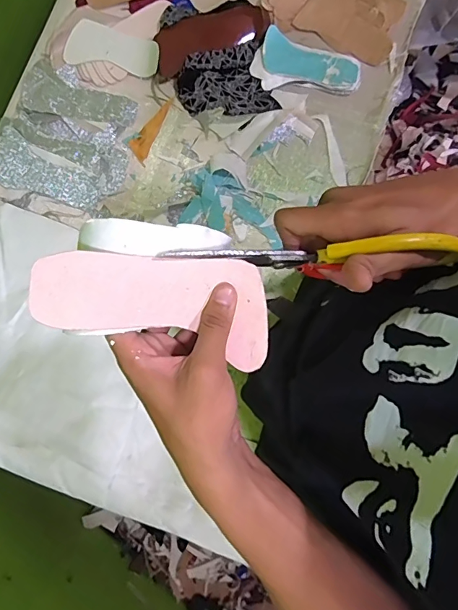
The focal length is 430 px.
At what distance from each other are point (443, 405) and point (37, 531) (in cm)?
101.0

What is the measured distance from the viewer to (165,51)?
661 millimetres

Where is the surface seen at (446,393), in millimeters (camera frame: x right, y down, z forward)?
(122, 48, 262)

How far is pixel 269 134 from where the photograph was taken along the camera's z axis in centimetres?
69.9

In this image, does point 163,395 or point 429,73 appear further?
point 429,73

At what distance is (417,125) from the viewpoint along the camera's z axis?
4.987ft

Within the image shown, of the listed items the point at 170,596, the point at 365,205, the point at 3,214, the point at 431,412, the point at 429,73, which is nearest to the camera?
the point at 431,412

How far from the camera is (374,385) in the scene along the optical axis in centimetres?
32.0

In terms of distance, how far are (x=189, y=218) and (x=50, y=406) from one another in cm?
35.7

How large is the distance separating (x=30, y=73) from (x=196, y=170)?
32.1 cm

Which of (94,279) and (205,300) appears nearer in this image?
(94,279)

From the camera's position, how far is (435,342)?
27.5 centimetres

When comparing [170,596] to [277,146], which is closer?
[277,146]

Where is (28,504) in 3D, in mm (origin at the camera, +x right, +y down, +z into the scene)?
(-465, 455, 1031)

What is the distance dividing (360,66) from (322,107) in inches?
3.48

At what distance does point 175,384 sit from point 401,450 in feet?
0.485

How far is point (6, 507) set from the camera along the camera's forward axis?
96.2 cm

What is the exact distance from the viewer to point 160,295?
11.73 inches

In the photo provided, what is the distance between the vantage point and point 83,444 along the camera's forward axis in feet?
2.142

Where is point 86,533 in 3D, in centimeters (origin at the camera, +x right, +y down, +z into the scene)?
(-35.7, 56.1, 112.7)

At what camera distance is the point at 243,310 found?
305 mm

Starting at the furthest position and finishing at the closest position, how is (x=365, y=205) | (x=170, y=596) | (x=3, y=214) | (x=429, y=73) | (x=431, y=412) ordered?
(x=429, y=73), (x=170, y=596), (x=3, y=214), (x=365, y=205), (x=431, y=412)

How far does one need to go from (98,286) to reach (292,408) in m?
0.235
